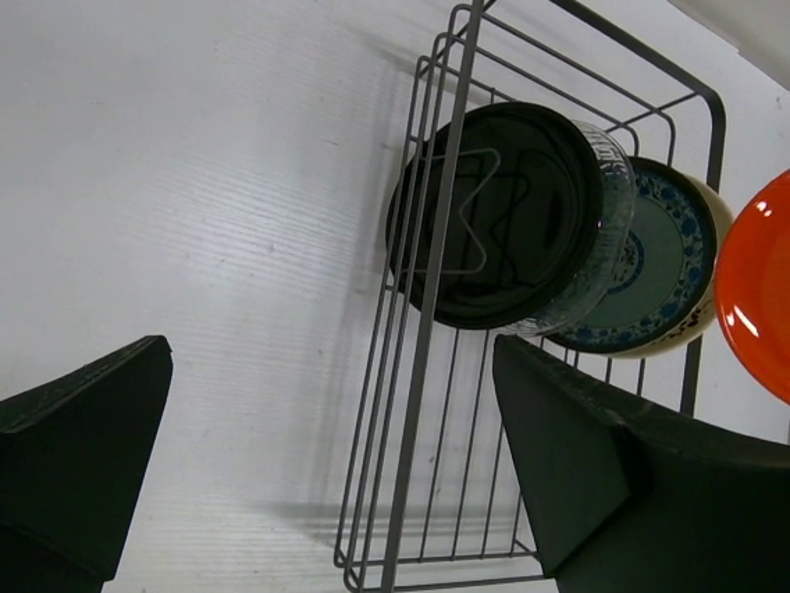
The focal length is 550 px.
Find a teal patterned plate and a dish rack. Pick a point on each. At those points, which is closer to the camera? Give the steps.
Teal patterned plate: at (665, 269), depth ≈ 38.1 cm
Dish rack: at (433, 538), depth ≈ 42.8 cm
Comparison: 38.1 < 42.8
Closer to the camera: teal patterned plate
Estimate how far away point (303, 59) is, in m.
0.375
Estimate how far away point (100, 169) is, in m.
0.315
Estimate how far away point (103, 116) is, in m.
0.316
